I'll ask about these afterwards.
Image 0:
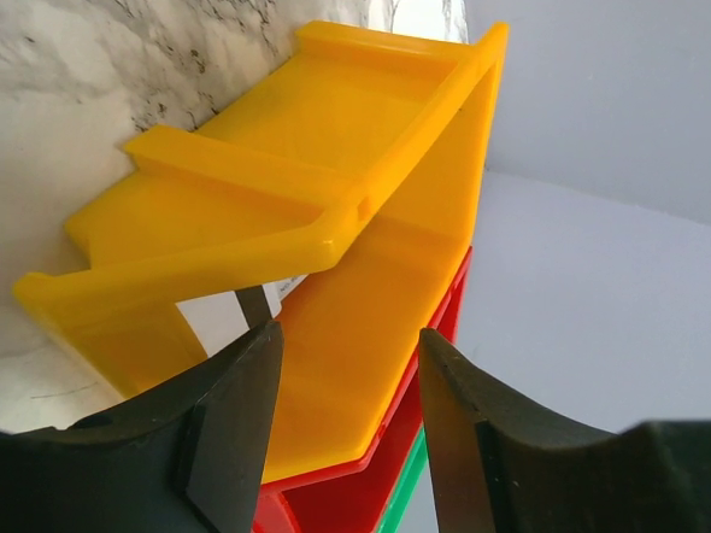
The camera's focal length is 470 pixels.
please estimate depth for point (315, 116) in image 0 The camera is 15.6cm from point (315, 116) in image 0.
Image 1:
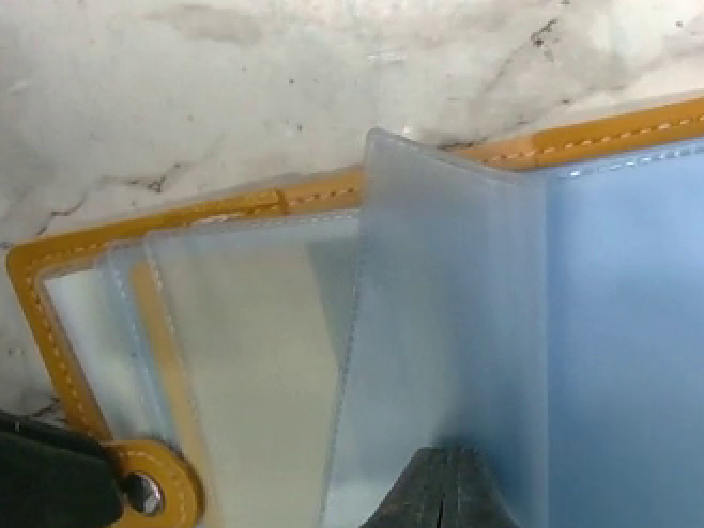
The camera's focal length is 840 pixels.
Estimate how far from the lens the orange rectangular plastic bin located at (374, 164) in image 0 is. 12.0cm or so.
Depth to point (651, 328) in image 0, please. I'd estimate 57.5cm.
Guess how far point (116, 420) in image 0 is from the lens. Depth: 7.3cm.
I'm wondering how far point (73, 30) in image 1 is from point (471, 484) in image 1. Close to 10.3cm.
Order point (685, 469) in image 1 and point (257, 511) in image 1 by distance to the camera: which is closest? It looks like point (685, 469) in image 1 is nearer.
